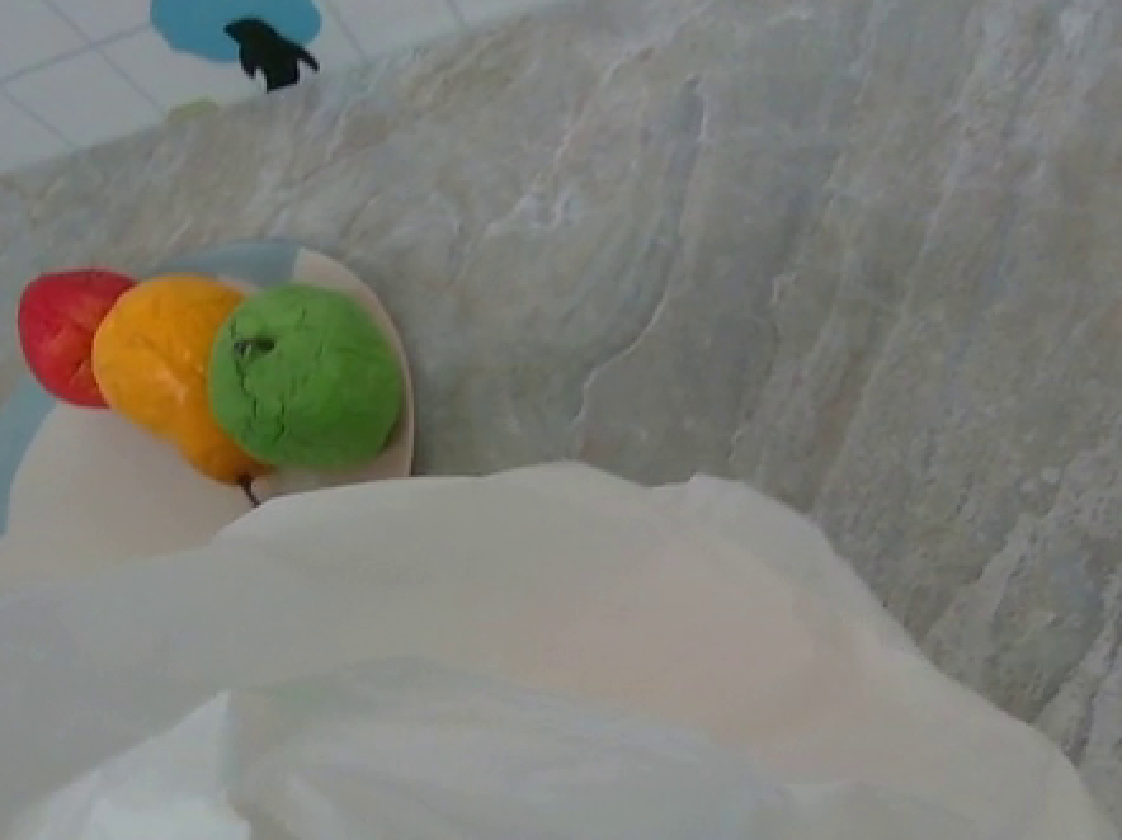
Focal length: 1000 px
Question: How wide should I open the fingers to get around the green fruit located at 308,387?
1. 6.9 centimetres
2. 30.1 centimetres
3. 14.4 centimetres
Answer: 1

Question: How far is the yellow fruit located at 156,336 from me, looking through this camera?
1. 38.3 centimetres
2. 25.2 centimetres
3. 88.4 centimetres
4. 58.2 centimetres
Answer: 1

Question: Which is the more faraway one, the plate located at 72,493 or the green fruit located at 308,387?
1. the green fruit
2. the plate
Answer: 2

